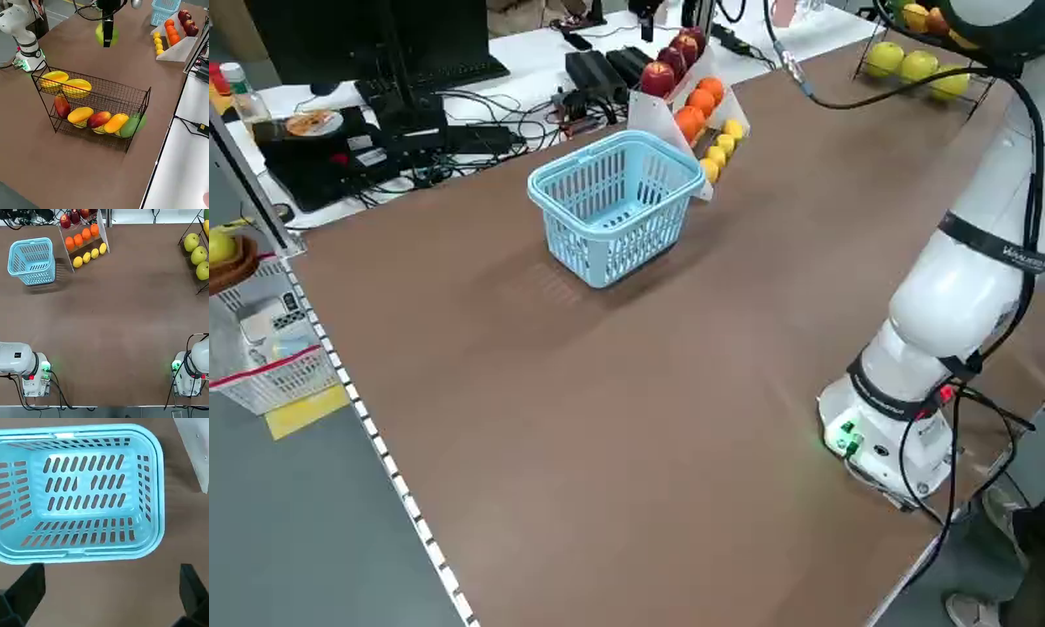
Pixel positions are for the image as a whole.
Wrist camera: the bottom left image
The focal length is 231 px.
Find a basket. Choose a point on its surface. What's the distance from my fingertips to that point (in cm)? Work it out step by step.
Where the fingertips would meet: pixel (113, 567), depth ≈ 15.6 cm
Basket: pixel (66, 496), depth ≈ 56.8 cm
Forward = object depth - fingertip depth = 56.8 - 15.6 = 41.2 cm
Right of the fingertips ≈ -14.0 cm
Down from the fingertips ≈ -4.2 cm
Straight-line distance = √(forward² + right² + down²) = √(41.2² + (-14.0)² + (-4.2)²) = 43.7 cm
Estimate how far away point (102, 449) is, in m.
0.55
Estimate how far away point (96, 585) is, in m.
0.61
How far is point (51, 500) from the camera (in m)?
0.57
